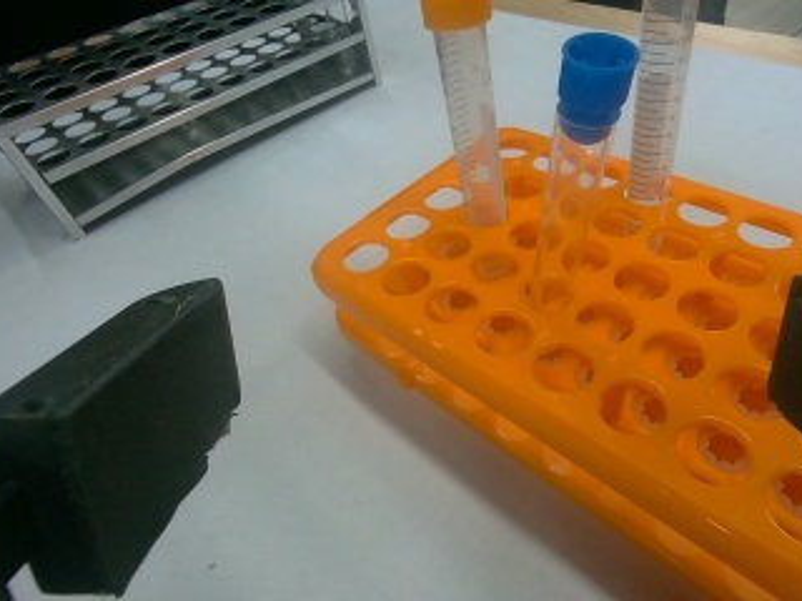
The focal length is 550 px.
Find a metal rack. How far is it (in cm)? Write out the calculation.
Position in the image: (66, 133)
Edges: (13, 162), (367, 36)
Span in pixels = sqrt((367 - 13)**2 + (162 - 36)**2) = 376 px
Real span ~ 23.7 cm
Depth = focal length * real span / span in pixels = 550 * 23.7 / 376 = 34.7 cm
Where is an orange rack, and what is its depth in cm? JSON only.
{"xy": [610, 386], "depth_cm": 15.3}
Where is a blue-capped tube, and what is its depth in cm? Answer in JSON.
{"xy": [602, 56], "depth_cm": 11.7}
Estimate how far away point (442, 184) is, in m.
0.234
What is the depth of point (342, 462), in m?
0.201
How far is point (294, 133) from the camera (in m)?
0.390
